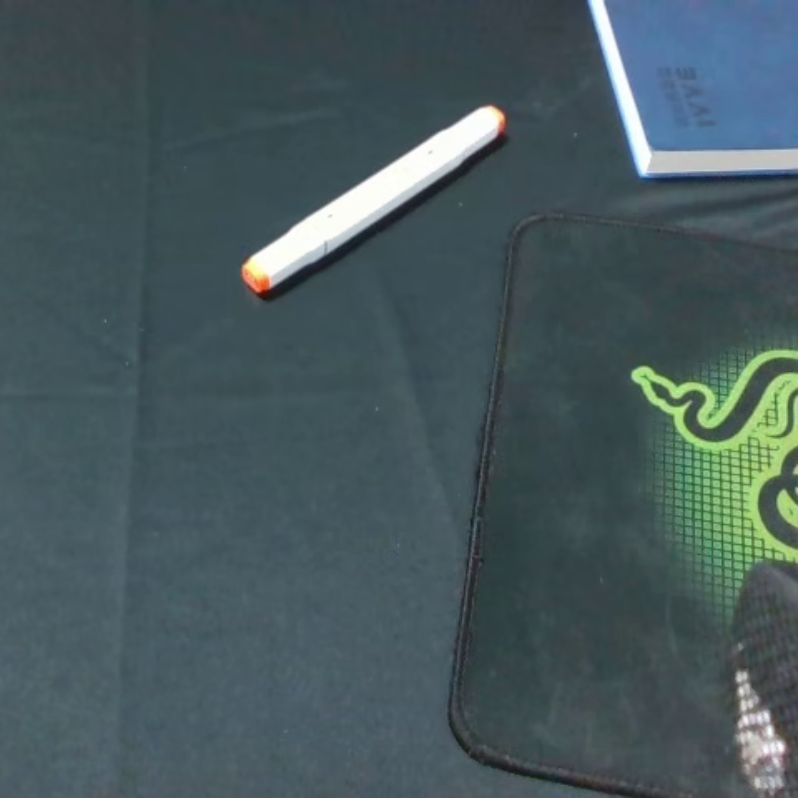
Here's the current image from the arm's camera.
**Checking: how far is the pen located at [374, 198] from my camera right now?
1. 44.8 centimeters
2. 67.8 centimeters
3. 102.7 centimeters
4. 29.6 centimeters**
1

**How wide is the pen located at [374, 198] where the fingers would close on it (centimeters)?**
1.9 centimeters

